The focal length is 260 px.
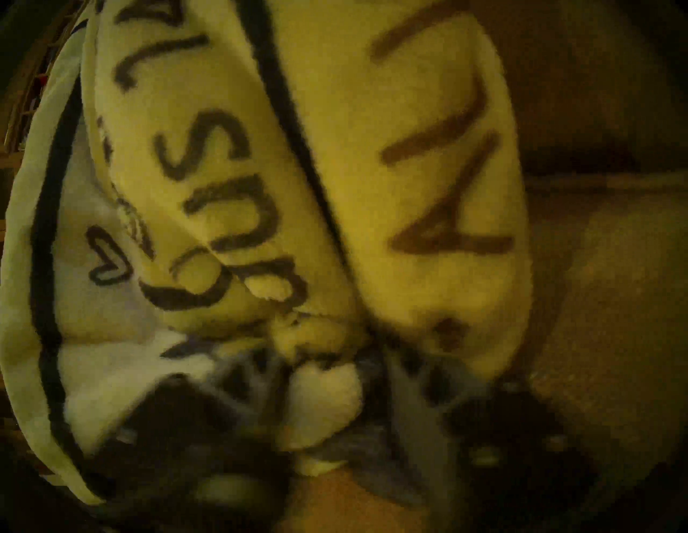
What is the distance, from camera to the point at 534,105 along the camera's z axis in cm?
6.5

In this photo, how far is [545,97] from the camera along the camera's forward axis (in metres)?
0.061

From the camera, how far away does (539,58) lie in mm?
55

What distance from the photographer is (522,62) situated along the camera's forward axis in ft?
0.192

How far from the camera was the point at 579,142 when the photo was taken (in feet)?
0.207

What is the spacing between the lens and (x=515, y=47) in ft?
0.187

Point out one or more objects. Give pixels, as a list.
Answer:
- blanket (224, 186)

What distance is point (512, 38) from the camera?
55 millimetres

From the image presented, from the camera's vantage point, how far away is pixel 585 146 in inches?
2.47
